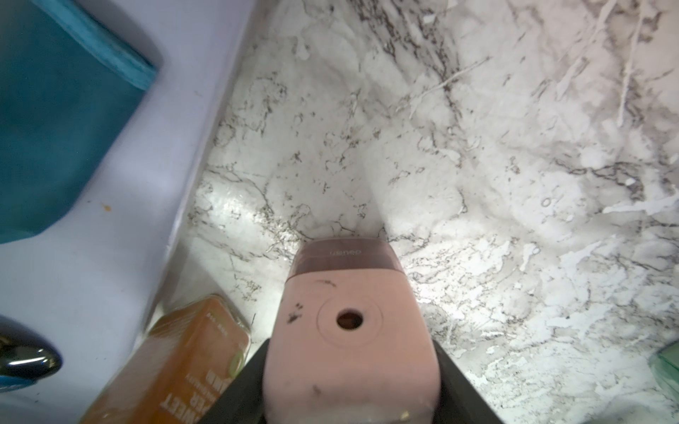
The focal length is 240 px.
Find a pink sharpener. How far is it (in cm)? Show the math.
Pixel: (345, 290)
Edges: (273, 331), (427, 331)
Span in pixels = 427 − 273 = 154 px
Real span ≈ 4.8 cm
Distance = focal length × real span ÷ span in pixels = 240 × 4.8 ÷ 154 = 7.5 cm
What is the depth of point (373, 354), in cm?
6.6
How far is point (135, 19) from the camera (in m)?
0.09
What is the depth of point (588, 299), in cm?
16.7
